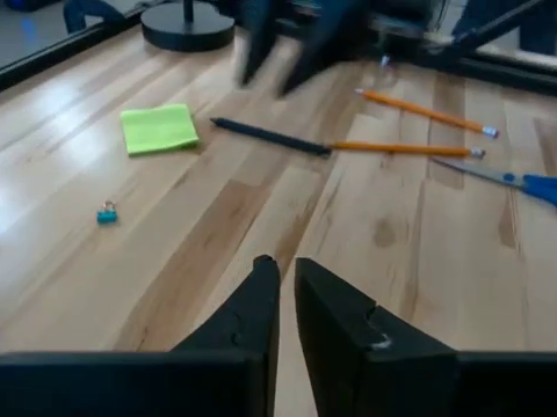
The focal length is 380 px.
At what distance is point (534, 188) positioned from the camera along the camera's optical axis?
403 mm

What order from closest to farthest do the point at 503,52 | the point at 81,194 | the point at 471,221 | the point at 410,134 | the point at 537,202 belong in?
the point at 81,194, the point at 471,221, the point at 537,202, the point at 410,134, the point at 503,52

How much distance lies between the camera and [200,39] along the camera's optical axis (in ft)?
1.884

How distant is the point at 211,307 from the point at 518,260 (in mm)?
265

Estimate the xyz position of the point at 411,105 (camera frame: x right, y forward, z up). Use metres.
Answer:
(0.177, 0.513, 0.137)

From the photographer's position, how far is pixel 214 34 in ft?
1.909

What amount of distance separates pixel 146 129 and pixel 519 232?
39.0 centimetres

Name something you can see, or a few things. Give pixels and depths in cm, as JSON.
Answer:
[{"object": "tiny teal clip", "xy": [108, 213], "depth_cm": 31.4}, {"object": "dark pen", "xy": [268, 137], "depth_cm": 42.5}]

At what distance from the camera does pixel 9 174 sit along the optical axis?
0.340 metres

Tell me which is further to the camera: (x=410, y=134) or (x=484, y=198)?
(x=410, y=134)

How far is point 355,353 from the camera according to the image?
61mm

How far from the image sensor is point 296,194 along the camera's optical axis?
365 mm

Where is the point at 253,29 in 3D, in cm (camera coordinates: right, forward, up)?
(-1.9, 27.6, 13.2)

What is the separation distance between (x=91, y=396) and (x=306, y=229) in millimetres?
301

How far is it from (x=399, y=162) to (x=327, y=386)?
0.377m

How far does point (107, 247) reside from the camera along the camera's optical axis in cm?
29.3

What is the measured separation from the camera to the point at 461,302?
295mm

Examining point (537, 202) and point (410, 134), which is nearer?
point (537, 202)
